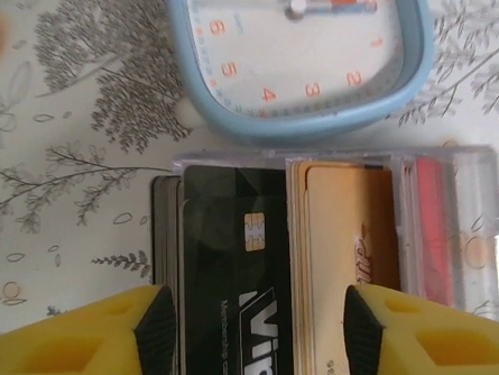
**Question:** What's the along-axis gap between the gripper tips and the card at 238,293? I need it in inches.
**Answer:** 0.8

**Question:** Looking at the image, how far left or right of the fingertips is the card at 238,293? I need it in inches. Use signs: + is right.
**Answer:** -0.2

